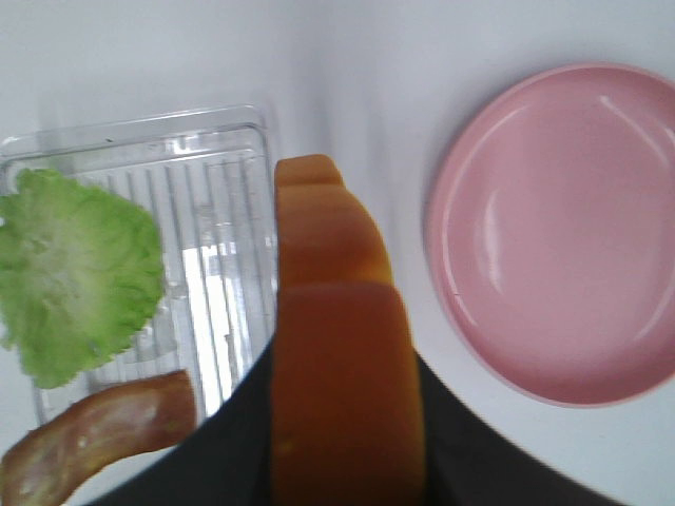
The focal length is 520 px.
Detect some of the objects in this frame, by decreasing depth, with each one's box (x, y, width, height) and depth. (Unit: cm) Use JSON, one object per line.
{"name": "pink plate", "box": [426, 64, 249, 341], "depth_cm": 34.0}
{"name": "clear plastic tray", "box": [0, 106, 276, 317], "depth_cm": 31.7}
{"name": "green lettuce leaf", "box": [0, 170, 162, 218], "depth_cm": 30.0}
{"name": "brown bacon strip", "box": [0, 371, 196, 135], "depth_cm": 25.6}

